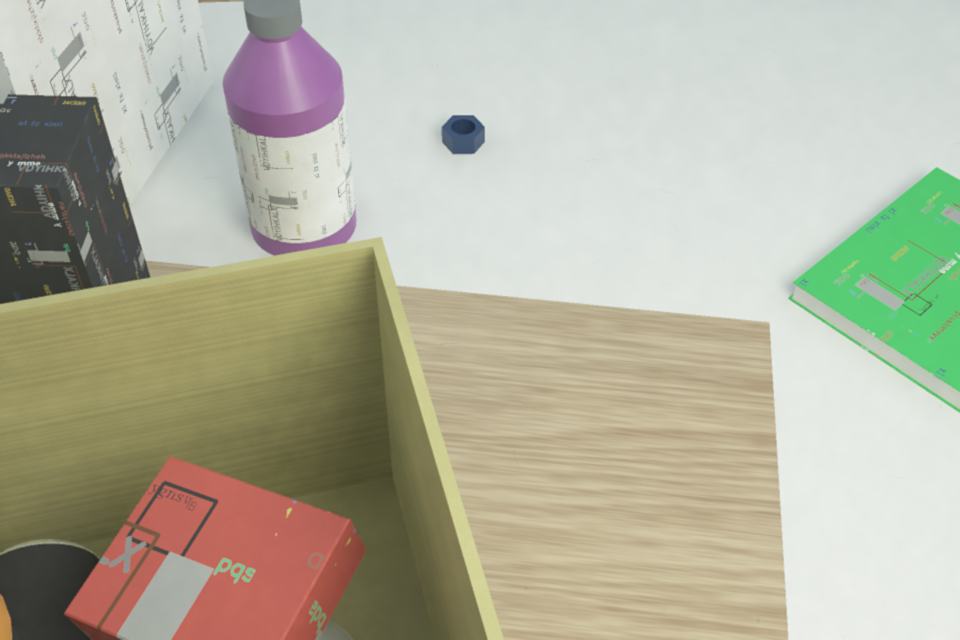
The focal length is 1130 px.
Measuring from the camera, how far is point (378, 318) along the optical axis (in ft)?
1.631

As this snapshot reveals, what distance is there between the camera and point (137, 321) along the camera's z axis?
46.0cm

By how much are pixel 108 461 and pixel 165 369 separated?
66mm

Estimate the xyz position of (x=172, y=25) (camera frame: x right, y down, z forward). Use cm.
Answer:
(-20.2, -19.3, 74.1)

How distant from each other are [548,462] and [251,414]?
0.165 meters

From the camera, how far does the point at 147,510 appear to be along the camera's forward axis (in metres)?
0.455

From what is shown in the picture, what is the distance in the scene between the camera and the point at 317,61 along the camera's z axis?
0.622 metres

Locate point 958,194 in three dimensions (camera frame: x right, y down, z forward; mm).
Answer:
(307, -80, 724)

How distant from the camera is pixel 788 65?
2.760 feet

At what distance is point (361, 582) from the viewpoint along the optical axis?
54.7 cm

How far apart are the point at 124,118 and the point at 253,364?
278 millimetres

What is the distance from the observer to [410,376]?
42.0cm

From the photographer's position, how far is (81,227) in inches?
20.43

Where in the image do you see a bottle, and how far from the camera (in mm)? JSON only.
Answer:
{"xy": [290, 133], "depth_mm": 627}

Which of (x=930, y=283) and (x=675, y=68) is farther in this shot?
(x=675, y=68)

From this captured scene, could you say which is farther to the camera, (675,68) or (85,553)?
(675,68)

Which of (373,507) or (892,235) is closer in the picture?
(373,507)

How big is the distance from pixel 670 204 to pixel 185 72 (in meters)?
0.340
